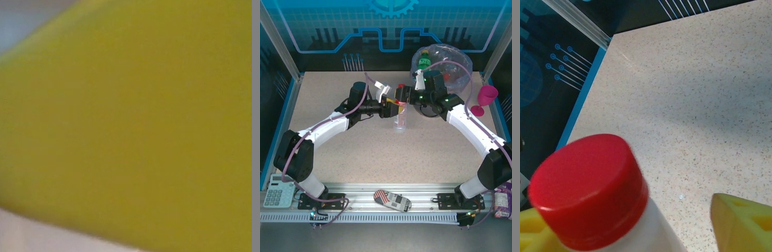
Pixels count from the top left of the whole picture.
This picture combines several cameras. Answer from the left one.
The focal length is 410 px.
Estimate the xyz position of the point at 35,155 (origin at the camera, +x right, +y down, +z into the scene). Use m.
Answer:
(-0.011, 0.004, 0.049)

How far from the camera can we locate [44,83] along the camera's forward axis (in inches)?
1.91

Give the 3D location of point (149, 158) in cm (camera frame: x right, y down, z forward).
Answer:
(0.2, 0.3, 4.0)

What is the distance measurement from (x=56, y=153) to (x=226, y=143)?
2.0cm

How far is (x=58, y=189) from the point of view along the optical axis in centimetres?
4.8

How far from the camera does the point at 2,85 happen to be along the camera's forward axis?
0.051 meters

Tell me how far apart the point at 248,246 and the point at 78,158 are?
2.0 cm

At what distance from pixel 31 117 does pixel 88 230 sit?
15 mm

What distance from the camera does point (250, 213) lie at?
0.123 ft

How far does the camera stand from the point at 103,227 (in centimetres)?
4.5

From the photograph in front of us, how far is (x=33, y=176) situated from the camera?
0.162 ft

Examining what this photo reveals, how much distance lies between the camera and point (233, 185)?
0.038 metres

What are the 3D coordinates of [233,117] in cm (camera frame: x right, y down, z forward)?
(0.9, -0.1, 3.7)

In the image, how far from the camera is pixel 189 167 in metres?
0.039

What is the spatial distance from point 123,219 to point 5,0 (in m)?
0.037

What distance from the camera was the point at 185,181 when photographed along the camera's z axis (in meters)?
0.039

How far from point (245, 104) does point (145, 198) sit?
0.013 m
